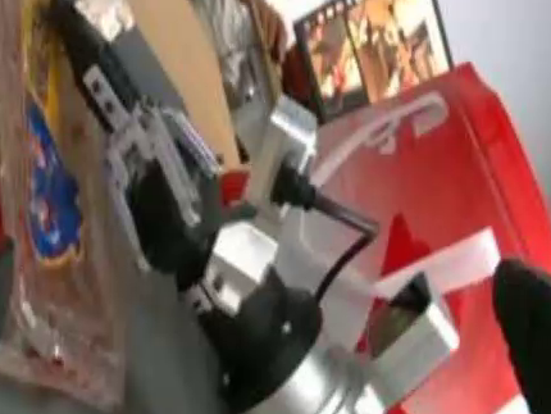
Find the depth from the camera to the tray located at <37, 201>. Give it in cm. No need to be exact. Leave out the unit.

27

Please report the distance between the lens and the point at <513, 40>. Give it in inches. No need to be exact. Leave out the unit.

168

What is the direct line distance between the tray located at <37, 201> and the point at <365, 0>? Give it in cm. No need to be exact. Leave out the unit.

154

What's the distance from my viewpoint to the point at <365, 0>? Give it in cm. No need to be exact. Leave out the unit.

172

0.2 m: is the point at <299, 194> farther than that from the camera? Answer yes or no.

Yes

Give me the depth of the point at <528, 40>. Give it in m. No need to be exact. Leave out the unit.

4.30

